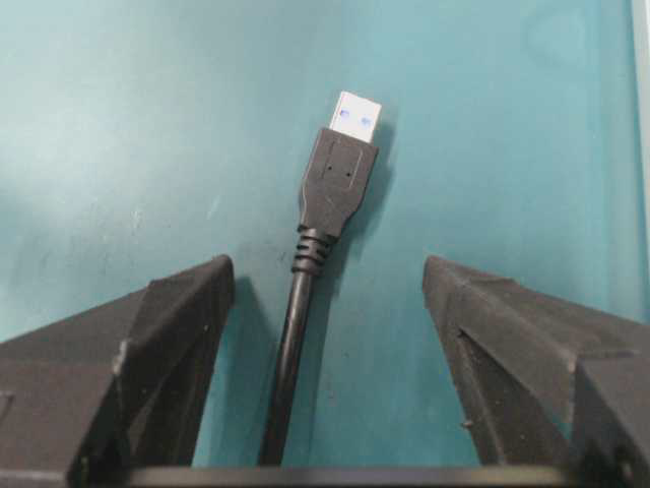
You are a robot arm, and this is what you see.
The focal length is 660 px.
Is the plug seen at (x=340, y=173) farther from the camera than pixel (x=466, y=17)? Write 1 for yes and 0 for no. 0
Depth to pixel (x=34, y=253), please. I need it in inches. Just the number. 6.3
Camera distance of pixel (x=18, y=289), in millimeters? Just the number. 157
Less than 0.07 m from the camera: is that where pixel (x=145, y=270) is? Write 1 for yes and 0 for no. 0
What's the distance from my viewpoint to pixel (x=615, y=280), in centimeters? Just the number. 14.6
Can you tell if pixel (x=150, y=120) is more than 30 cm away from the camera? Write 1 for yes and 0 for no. 0
